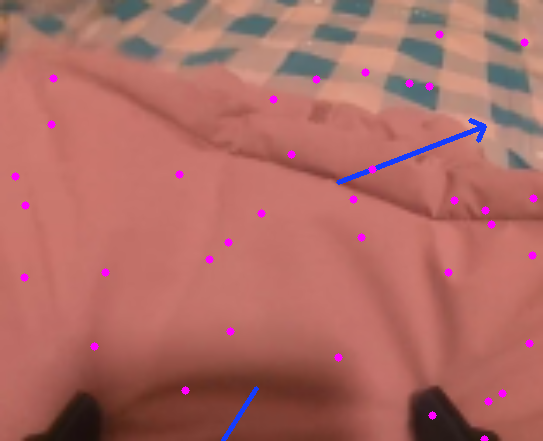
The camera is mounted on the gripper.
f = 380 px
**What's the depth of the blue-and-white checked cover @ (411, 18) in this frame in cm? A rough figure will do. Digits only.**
48

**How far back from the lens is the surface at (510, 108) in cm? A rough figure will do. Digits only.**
33

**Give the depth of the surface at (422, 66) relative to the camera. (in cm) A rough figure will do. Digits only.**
39

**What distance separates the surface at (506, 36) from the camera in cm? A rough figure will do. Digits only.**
44

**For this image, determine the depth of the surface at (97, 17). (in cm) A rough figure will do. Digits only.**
48

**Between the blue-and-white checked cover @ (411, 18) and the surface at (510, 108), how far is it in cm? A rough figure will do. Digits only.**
23

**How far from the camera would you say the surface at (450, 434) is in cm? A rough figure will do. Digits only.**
9

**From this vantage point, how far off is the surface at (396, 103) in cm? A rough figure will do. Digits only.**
35

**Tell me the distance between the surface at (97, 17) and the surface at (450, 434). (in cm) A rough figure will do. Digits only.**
63

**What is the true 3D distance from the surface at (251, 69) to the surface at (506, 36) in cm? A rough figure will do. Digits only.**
39

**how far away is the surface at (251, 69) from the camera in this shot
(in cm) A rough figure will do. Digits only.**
40

